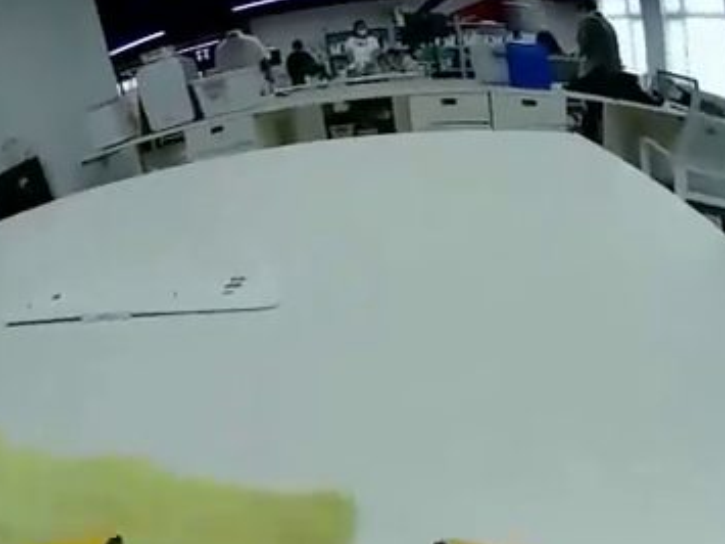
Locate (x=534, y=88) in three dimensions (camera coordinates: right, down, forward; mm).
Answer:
(967, -1004, 2074)

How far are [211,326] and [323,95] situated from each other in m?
2.282

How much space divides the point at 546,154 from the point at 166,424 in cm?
63.3

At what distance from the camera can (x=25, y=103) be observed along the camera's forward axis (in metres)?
2.001

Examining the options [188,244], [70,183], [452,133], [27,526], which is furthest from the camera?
[70,183]

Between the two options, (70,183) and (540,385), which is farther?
(70,183)

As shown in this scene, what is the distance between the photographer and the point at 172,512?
0.141 metres

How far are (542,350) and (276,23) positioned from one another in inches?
252.78

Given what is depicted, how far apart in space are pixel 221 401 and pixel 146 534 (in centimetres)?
8.5

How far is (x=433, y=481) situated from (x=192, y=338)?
18.2 cm

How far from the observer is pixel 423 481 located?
0.156m

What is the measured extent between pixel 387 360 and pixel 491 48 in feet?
8.604

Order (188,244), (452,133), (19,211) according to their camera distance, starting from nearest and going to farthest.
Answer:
(188,244), (452,133), (19,211)

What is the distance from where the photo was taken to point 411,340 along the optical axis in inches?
9.46

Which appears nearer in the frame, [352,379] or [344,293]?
[352,379]

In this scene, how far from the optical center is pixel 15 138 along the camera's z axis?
1.968 metres

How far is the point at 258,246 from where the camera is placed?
1.272 feet

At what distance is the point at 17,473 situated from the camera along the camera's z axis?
0.154m

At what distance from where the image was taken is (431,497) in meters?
0.148

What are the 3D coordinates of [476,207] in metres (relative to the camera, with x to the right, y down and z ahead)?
(0.116, -0.066, 0.422)

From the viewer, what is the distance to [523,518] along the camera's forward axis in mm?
135

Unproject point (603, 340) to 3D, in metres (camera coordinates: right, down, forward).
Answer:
(0.143, 0.033, 0.223)
